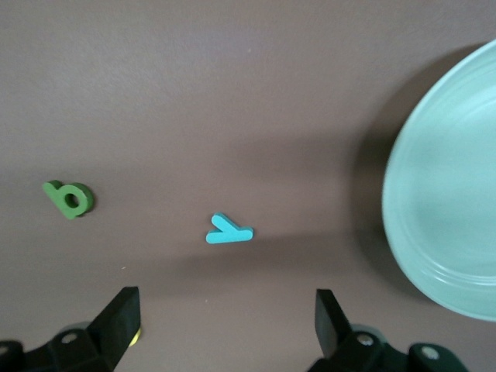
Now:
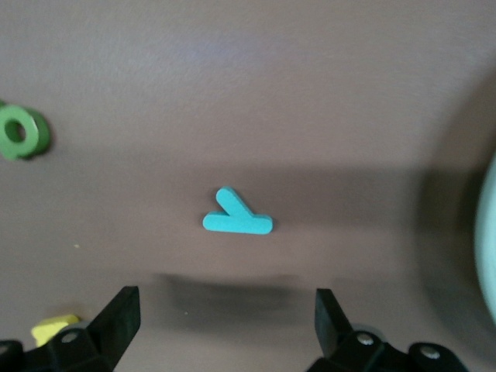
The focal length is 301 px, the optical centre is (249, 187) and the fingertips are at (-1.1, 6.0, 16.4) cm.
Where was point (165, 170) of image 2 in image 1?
[174, 208]
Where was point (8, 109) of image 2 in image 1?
[65, 187]
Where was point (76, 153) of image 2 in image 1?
[112, 207]
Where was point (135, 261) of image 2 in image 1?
[164, 271]
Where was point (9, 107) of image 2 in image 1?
[65, 186]
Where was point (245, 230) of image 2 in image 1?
[235, 239]
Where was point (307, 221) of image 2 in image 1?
[276, 226]
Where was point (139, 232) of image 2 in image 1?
[163, 252]
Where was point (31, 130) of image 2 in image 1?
[82, 198]
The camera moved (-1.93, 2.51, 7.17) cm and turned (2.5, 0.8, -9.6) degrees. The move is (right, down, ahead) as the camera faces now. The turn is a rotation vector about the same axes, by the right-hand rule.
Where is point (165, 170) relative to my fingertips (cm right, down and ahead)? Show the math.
In image 1: (174, 208)
Lens distortion: small
Without the rotation = (174, 208) rotated by (-2.5, -0.8, 9.6) degrees = (166, 208)
Disparity in y = 208 - 170 = 38 px
Pixels from centre = 208 - 187 = 21 px
Depth = (focal length · move down - pixels from centre · move ahead) / disparity = (301 · 2.51 - 21 · 7.17) / 38 = (755.51 - 150.57) / 38 = 604.94 / 38 = 15.9 cm
Right of the camera = (x - centre x) · depth / focal length = (165 - 249) · 15.9 / 301 = -4.4 cm
Down from the camera = (y - centre y) · depth / focal length = (170 - 187) · 15.9 / 301 = -0.9 cm
From the fingertips = (right, down, depth) - fingertips = (-4.4, -0.9, 15.9) - (-1.1, 6.0, 16.4) = (-3.3, -6.9, -0.5) cm
If I closed now, would that point be between the fingertips? no
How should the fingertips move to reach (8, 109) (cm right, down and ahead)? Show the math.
In image 1: (65, 187)
Lens distortion: small
Without the rotation = (65, 187) rotated by (-2.5, -0.8, 9.6) degrees = (61, 169)
Disparity in y = 169 - 109 = 60 px
Pixels from centre = 169 - 187 = -18 px
Depth = (focal length · move down - pixels from centre · move ahead) / disparity = (301 · 2.51 - (-18) · 7.17) / 60 = (755.51 - (-129.06)) / 60 = 884.57 / 60 = 14.7 cm
Right of the camera ≈ -11.9 cm
Down from the camera ≈ -3.9 cm
From the fingertips = (right, down, depth) - fingertips = (-11.9, -3.9, 14.7) - (-1.1, 6.0, 16.4) = (-10.8, -9.9, -1.7) cm
If I closed now, would that point be between the fingertips? no
